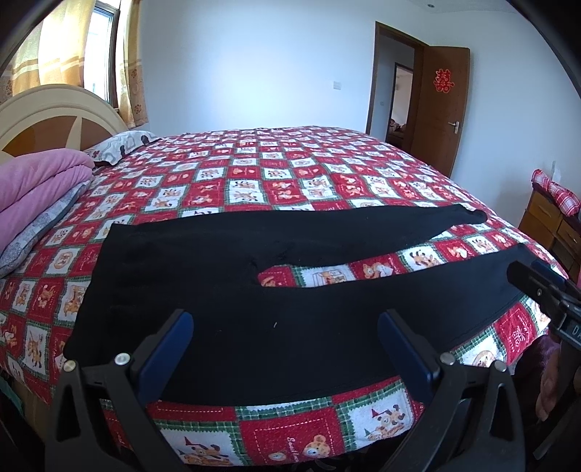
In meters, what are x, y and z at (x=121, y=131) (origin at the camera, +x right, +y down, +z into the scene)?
(-1.212, -0.867, 1.150)

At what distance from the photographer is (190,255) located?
27.9 cm

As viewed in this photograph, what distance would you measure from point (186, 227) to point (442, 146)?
2895mm

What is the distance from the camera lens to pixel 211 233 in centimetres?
32.5

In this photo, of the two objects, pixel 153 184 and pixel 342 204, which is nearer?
pixel 342 204

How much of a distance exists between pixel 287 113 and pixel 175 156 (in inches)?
69.94

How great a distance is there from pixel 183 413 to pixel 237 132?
1.38 m

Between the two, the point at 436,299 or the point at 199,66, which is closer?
the point at 436,299

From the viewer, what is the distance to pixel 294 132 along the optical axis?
4.128 ft

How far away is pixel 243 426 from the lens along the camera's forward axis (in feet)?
0.52

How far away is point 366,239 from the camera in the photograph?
0.35m

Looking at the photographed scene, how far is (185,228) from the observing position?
13.30 inches

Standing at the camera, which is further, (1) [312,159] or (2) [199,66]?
(2) [199,66]

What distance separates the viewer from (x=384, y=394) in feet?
0.59

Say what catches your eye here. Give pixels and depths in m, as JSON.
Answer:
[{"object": "bed", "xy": [290, 171], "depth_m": 0.650}]

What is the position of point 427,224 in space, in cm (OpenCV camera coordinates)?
(30.1, -4.8, 39.2)

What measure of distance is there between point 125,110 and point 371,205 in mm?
1864

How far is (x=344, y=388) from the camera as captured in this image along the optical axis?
0.18 metres
